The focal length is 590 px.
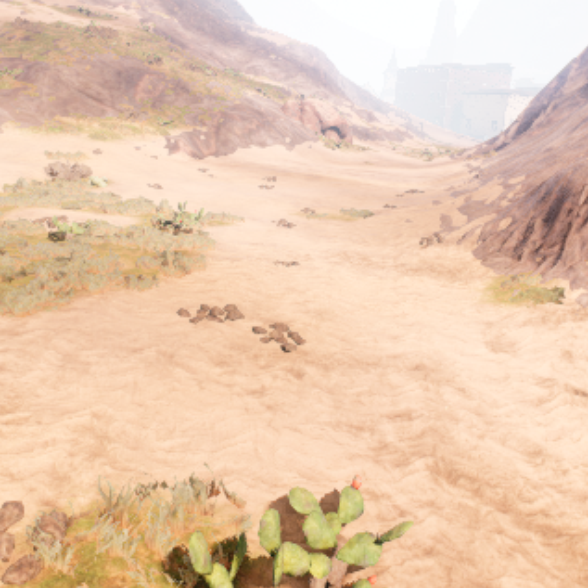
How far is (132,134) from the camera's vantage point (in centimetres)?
2443

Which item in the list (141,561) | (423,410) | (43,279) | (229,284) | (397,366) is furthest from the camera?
(229,284)

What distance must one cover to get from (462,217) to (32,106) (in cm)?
1949

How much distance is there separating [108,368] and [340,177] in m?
20.0

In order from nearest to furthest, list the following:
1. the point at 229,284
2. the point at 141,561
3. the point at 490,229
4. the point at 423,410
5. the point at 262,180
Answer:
the point at 141,561 < the point at 423,410 < the point at 229,284 < the point at 490,229 < the point at 262,180

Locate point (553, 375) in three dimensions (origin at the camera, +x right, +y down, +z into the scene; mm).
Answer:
(2772, 817, 6582)

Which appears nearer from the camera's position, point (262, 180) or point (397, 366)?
point (397, 366)

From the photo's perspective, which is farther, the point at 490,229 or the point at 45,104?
the point at 45,104

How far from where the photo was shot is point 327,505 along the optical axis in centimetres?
444

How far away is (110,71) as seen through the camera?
28400 millimetres

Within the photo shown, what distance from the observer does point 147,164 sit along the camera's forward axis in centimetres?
2149

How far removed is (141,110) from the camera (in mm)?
27463

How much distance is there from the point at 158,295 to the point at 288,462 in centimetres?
421

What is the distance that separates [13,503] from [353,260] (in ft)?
25.9

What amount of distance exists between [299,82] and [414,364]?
171 feet

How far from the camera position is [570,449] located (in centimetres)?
535

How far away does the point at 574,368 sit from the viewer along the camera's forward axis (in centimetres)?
662

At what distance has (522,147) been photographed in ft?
82.2

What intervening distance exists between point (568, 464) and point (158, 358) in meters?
3.97

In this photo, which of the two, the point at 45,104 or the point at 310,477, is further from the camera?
the point at 45,104

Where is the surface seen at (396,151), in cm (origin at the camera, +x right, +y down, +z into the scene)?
(779, -1105, 4415)

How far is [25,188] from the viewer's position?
1520cm

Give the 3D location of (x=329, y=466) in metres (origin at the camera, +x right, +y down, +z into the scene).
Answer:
(0.27, 1.28, 4.88)
